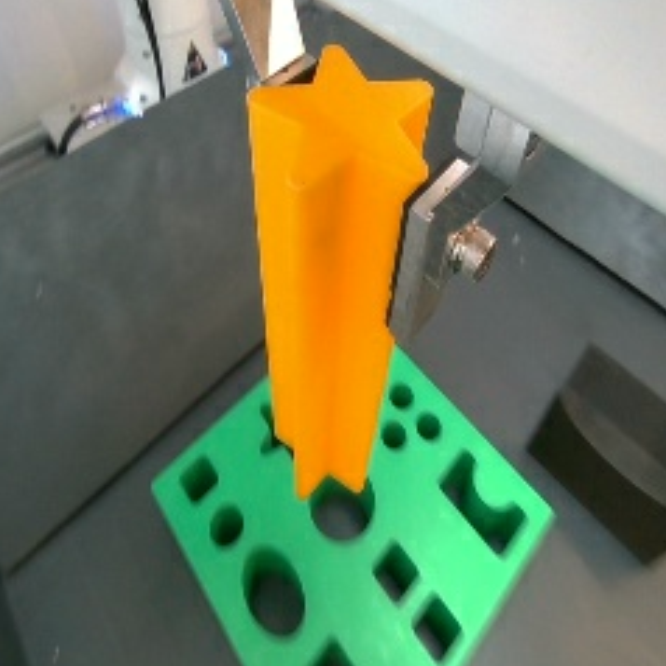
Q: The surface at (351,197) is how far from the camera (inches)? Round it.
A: 5in
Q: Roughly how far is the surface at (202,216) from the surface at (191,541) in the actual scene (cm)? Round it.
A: 23cm
